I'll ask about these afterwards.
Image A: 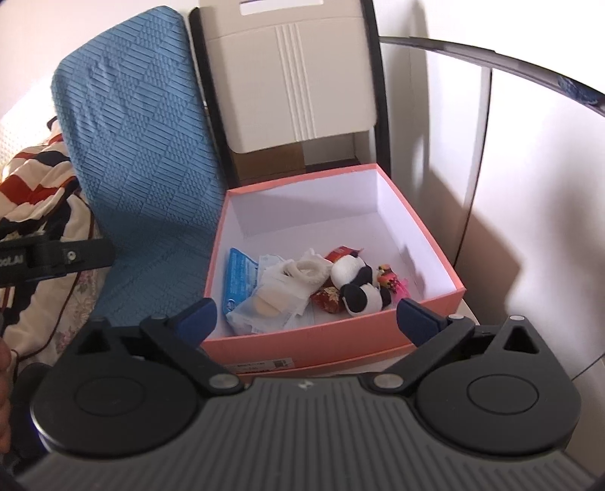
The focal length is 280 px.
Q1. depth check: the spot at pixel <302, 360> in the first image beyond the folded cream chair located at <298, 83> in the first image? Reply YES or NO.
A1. NO.

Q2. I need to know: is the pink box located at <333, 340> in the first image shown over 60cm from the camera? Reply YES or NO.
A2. NO.

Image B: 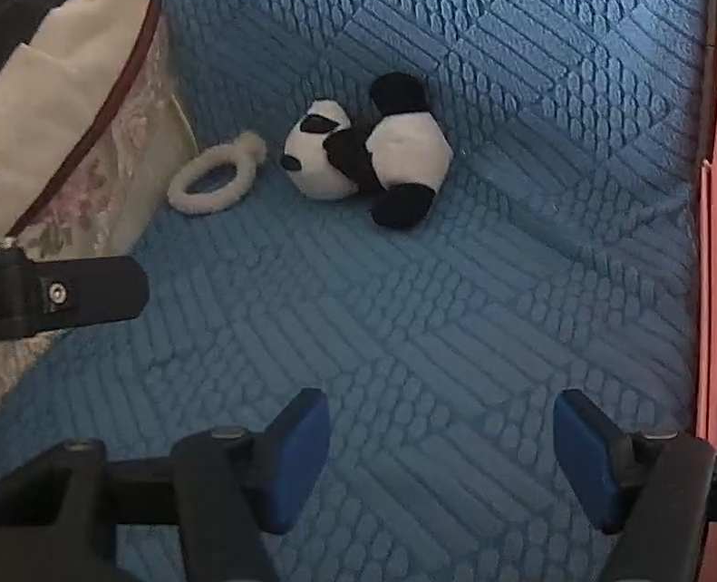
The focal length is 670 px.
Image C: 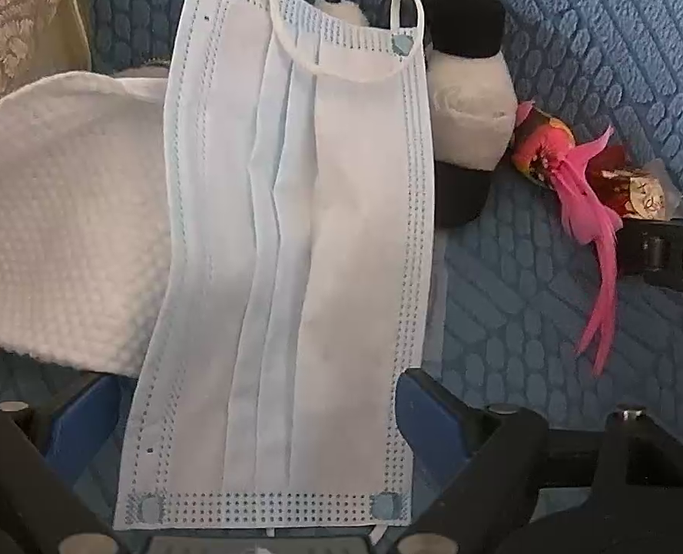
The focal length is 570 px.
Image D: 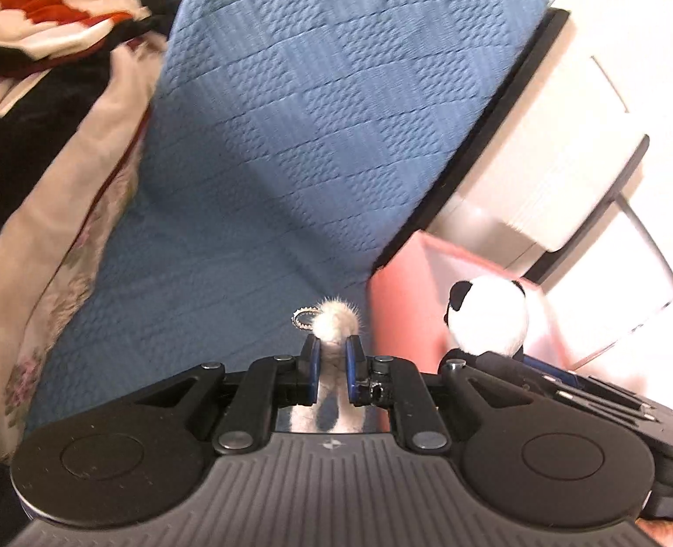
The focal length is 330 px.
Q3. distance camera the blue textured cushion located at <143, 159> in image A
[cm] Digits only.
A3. 49.1

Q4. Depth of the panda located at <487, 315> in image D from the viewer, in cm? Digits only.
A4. 17.4

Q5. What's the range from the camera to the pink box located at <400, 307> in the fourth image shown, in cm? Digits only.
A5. 40.7

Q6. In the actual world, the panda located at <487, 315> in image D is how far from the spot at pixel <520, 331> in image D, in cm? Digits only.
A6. 2.5

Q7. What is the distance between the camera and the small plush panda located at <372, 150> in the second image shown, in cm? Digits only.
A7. 40.6

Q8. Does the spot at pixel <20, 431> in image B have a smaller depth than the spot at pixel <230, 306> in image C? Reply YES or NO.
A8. NO.

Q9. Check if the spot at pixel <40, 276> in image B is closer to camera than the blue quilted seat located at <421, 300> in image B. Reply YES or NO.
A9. YES.

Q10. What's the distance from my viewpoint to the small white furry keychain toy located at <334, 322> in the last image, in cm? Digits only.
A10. 15.9

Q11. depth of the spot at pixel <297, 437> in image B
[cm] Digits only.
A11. 10.8

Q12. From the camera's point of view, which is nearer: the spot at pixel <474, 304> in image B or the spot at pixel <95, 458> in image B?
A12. spot at pixel <95, 458> in image B

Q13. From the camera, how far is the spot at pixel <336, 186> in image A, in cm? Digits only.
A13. 54.7

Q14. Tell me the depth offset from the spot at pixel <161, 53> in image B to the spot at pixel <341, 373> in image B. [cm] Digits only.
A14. -10.6

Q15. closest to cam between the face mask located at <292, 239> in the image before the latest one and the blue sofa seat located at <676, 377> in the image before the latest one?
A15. face mask

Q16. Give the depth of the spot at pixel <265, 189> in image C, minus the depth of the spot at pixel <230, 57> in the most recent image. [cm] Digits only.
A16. -10.5

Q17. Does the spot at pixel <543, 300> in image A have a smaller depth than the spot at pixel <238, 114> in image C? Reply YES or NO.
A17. NO.

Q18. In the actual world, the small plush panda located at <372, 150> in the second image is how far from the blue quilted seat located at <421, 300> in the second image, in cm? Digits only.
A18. 10.4

